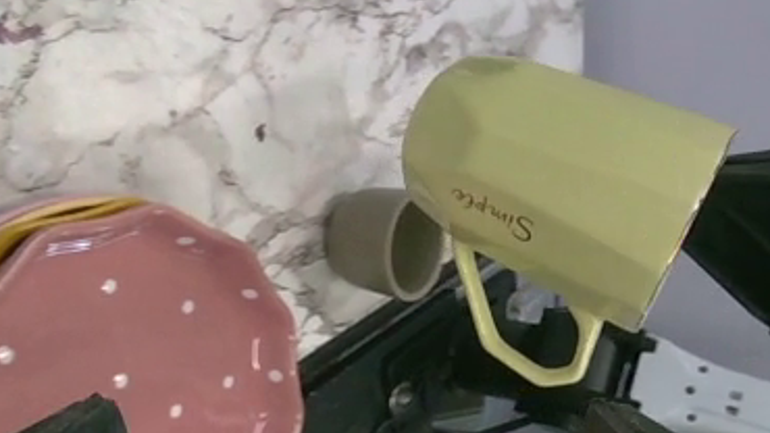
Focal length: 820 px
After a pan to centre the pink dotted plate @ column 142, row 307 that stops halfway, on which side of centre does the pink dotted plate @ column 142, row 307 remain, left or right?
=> left
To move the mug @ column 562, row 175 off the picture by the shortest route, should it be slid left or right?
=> right
